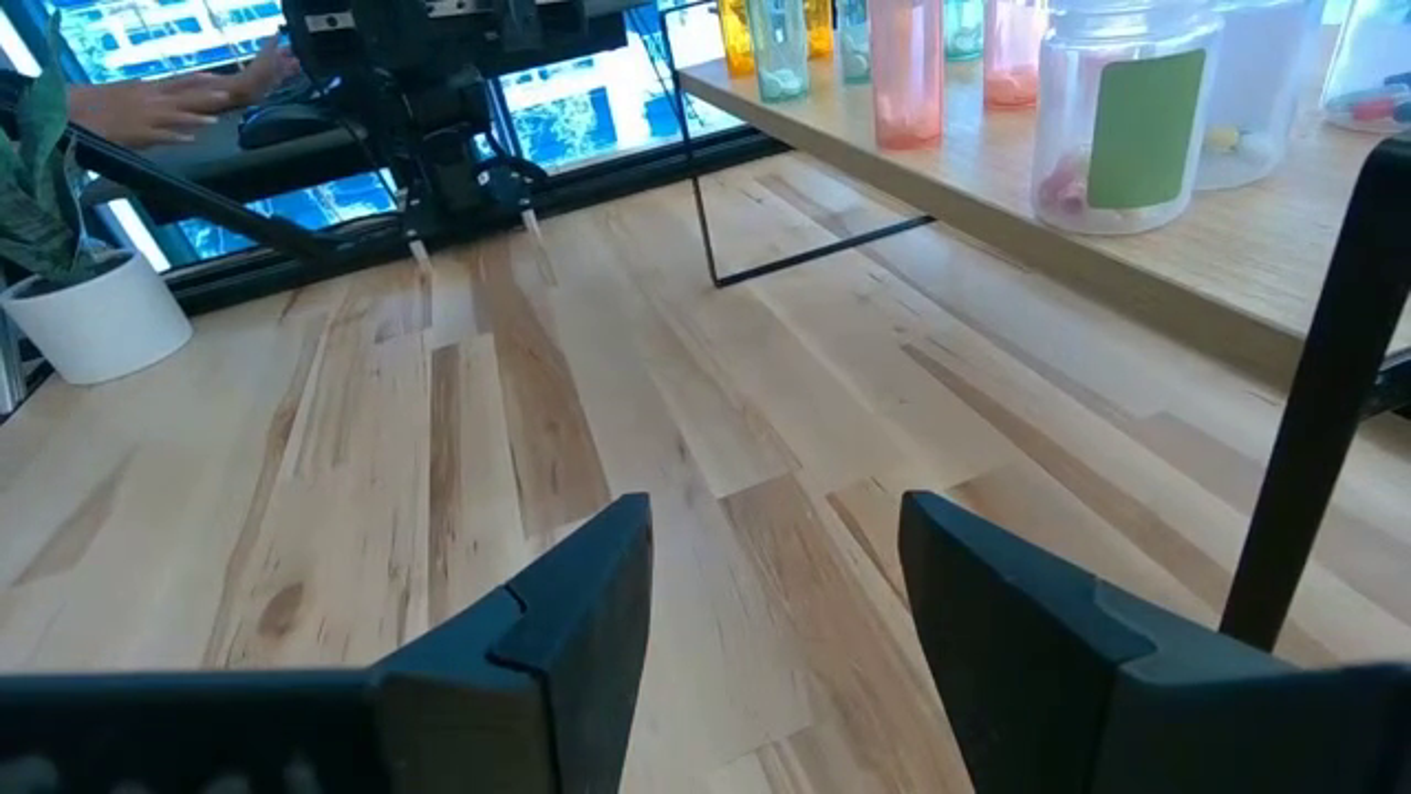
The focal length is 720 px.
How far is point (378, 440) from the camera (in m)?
0.419
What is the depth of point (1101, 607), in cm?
6.9
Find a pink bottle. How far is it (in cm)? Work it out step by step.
Location: (894, 78)
Opposite edges: (874, 74), (942, 71)
Span in the image = √((942 - 874)² + (74 - 71)²) = 68 px
Actual span ≈ 2.1 cm
Distance = focal length × actual span / span in the image = 720 × 2.1 / 68 = 22.2 cm
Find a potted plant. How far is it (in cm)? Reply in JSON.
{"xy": [95, 309], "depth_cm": 53.5}
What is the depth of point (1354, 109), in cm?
18.4
